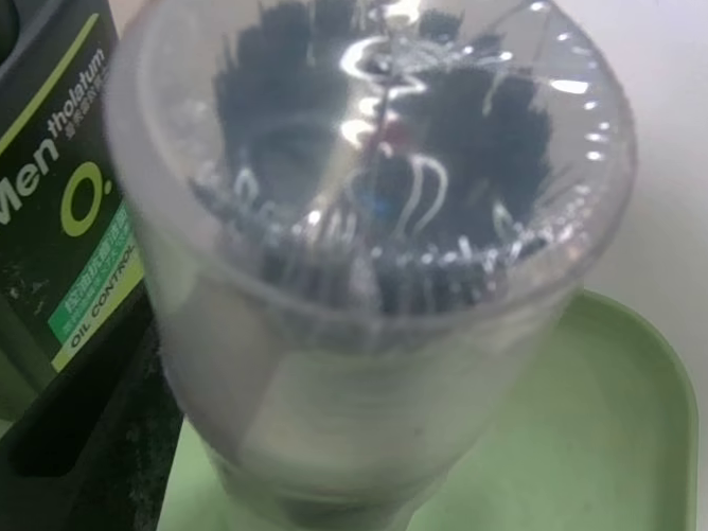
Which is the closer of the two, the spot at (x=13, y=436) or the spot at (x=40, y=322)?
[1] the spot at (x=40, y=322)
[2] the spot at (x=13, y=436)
2
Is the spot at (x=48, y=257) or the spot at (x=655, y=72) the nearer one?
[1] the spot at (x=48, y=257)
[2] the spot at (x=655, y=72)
1
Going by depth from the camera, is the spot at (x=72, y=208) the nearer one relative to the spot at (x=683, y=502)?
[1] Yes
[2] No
1
